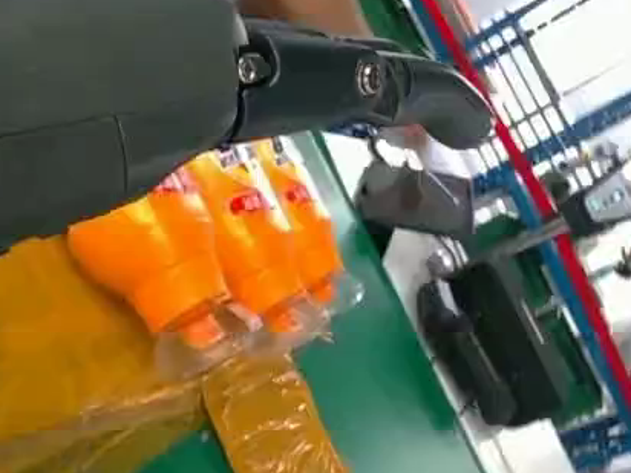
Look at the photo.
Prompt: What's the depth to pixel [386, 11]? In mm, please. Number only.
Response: 2515

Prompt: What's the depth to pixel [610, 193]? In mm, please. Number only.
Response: 3339

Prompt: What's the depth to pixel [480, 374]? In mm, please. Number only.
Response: 819

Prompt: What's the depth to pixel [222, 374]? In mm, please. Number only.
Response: 422

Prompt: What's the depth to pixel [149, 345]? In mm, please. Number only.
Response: 377

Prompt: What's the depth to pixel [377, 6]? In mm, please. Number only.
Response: 2522

